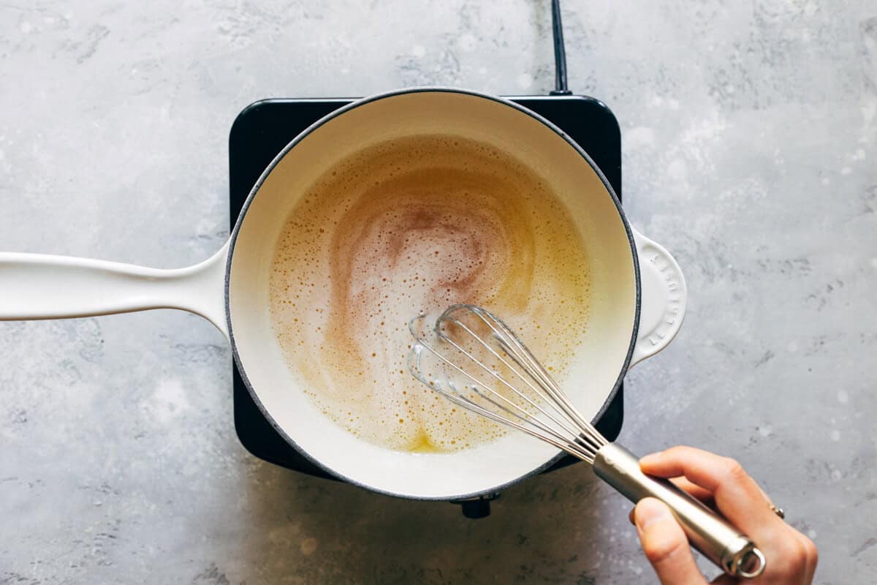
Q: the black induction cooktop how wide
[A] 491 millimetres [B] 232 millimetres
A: B
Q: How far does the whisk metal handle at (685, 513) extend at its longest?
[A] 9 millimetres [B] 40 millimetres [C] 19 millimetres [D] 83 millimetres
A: D
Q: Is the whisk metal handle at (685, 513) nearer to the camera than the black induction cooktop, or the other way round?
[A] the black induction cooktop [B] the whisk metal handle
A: B
